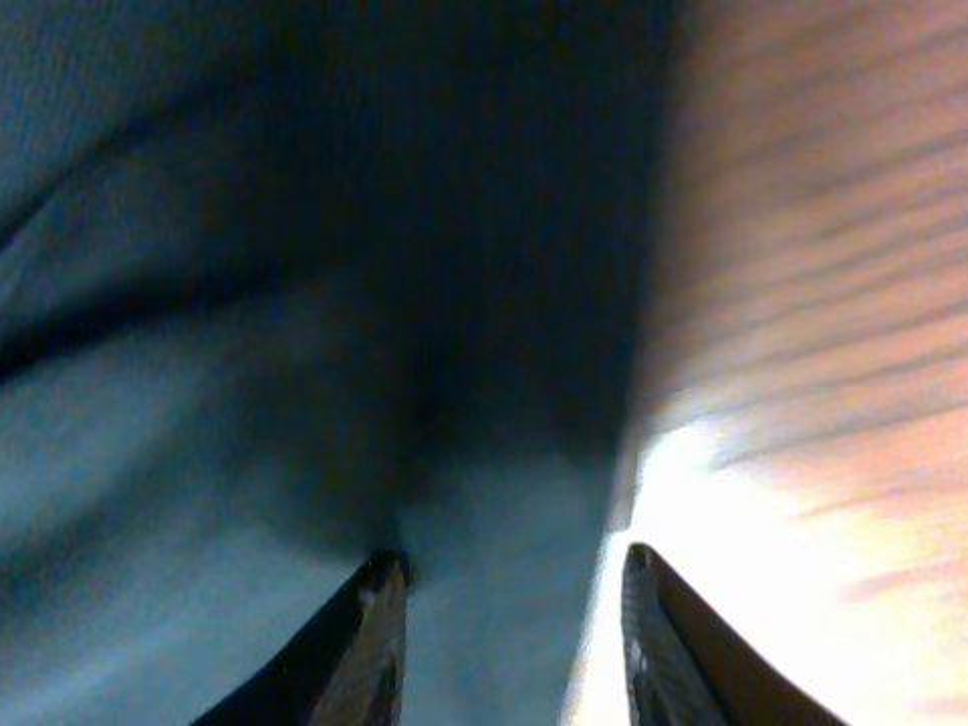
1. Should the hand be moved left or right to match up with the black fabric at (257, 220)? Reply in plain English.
From the hand's current position, the black fabric at (257, 220) is to the left.
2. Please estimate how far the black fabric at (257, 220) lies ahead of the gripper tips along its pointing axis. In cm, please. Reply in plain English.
The approach depth from the fingertips to the black fabric at (257, 220) is about 1.4 cm.
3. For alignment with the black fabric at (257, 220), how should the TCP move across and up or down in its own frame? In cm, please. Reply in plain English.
To center the black fabric at (257, 220) on the tool axis, the gripper moves 3.3 cm to the left and 5.2 cm up.
